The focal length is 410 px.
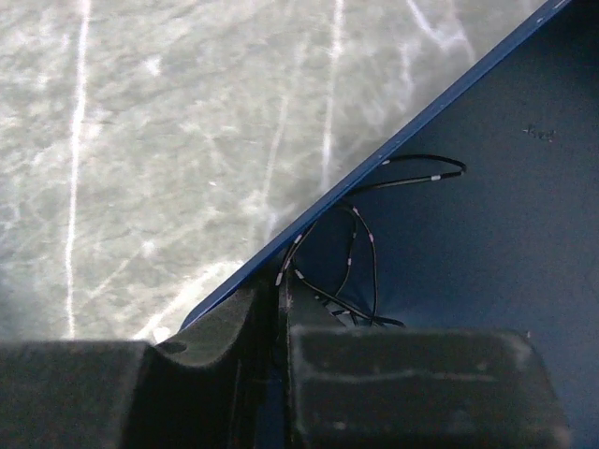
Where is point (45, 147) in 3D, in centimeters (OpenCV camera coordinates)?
(-12.0, -3.6, 18.8)

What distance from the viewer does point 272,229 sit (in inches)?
6.71

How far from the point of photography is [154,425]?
37 millimetres

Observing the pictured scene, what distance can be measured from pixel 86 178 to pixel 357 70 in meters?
0.130

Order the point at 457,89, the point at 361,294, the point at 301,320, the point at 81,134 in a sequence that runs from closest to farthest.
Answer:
the point at 301,320, the point at 457,89, the point at 361,294, the point at 81,134

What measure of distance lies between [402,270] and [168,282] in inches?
4.07

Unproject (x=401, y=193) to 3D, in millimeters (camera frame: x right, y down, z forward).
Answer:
(39, -12, 156)

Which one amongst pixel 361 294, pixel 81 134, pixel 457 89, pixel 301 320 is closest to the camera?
pixel 301 320

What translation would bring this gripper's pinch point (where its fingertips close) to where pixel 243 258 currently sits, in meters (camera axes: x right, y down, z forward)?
(-0.016, -0.003, 0.026)

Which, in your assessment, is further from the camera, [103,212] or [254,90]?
[103,212]

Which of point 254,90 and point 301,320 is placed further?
point 254,90

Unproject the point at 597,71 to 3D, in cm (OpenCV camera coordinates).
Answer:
(10.2, -5.2, 13.9)

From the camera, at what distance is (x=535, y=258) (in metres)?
0.149

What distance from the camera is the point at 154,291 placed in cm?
18.6

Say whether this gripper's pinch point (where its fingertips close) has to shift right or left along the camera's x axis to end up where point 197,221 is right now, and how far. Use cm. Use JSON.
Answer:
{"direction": "left", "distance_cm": 3.7}

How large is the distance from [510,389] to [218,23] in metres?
0.171

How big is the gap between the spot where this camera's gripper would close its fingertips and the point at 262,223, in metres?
0.030

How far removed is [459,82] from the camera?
0.139 metres

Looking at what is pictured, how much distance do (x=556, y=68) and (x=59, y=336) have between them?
9.61 inches

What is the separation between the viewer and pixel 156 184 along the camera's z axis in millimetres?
179

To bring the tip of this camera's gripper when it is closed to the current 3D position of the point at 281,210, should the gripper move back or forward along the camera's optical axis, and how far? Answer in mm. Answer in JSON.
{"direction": "forward", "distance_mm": 20}

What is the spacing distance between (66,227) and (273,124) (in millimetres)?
112

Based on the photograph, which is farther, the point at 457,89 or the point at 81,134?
the point at 81,134

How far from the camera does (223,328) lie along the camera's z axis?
0.278 feet

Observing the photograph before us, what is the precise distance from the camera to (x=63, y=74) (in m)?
0.181

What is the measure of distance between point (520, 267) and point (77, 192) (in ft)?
0.631

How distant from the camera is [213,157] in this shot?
17.2 cm
